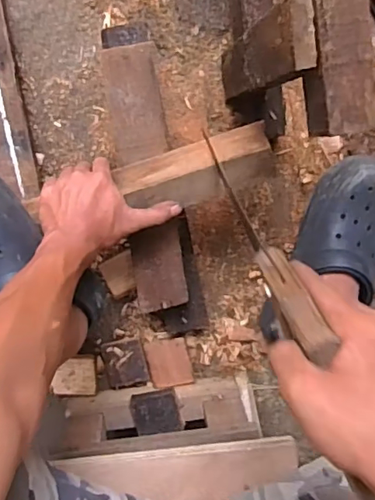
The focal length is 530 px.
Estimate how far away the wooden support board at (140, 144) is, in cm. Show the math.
Edges: (124, 46), (167, 308)
Real size: about 32.8 cm
Size in pixels = sqrt((167 - 124)^2 + (308 - 46)^2) = 266 px
Distance = focal length * real size / size in pixels = 530 * 32.8 / 266 = 65.4 cm
